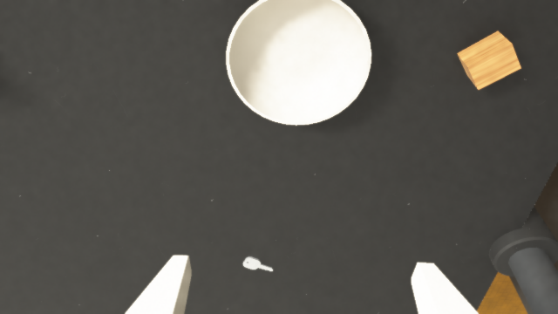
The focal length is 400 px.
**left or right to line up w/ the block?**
right

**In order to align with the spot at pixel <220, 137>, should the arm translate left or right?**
left

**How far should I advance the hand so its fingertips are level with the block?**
approximately 27.6 centimetres

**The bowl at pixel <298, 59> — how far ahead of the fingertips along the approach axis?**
approximately 30.7 centimetres

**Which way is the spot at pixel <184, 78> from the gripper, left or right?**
left

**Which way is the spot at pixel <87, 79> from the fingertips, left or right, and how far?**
left: 22.1 centimetres

